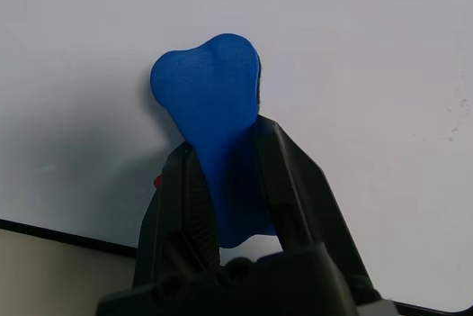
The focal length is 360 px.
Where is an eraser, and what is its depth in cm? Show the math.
Location: (208, 89)
Edge pixels: (196, 47), (259, 233)
Size in the image = sqrt((259 - 196)^2 + (233 - 47)^2) = 196 px
True size ≈ 7.4 cm
Distance = focal length * true size / size in the image = 360 * 7.4 / 196 = 13.6 cm
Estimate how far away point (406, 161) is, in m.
0.155
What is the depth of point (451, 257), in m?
0.158
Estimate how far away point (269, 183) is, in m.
0.091
